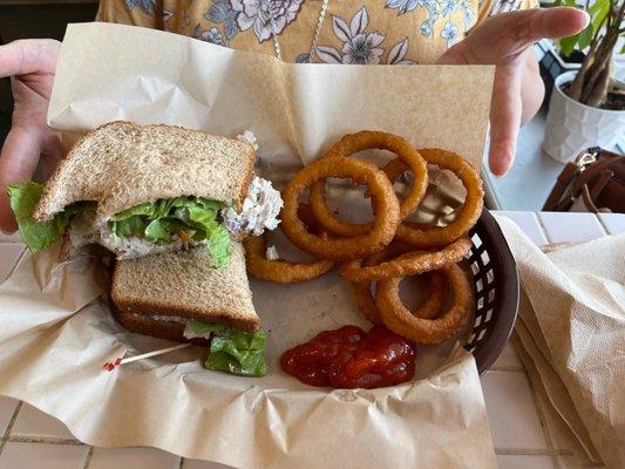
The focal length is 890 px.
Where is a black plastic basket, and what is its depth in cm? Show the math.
Pixel: (491, 291)
Endpoints: (483, 372), (491, 215)
Span in pixels = √((491 − 483)² + (372 − 215)²) = 157 px
True span ≈ 8.8 cm
Depth = focal length × true span / span in pixels = 890 × 8.8 / 157 = 49.9 cm
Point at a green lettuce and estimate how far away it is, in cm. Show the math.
Pixel: (177, 222)
Endpoints: (115, 213), (229, 235)
Span in pixels = √((229 − 115)² + (235 − 213)²) = 116 px
True span ≈ 6.3 cm
Depth = focal length × true span / span in pixels = 890 × 6.3 / 116 = 48.3 cm
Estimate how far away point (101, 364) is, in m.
0.466
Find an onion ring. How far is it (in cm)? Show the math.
Pixel: (406, 263)
Endpoints: (342, 276), (470, 247)
Span in pixels = √((470 − 342)² + (276 − 247)²) = 131 px
True span ≈ 7.5 cm
Depth = focal length × true span / span in pixels = 890 × 7.5 / 131 = 51.0 cm
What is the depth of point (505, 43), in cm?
54.6
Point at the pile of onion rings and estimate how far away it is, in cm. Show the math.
Pixel: (380, 236)
Endpoints: (289, 184), (471, 290)
Span in pixels = √((471 − 289)² + (290 − 184)²) = 211 px
True span ≈ 12.5 cm
Depth = focal length × true span / span in pixels = 890 × 12.5 / 211 = 52.7 cm
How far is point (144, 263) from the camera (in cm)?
50.5
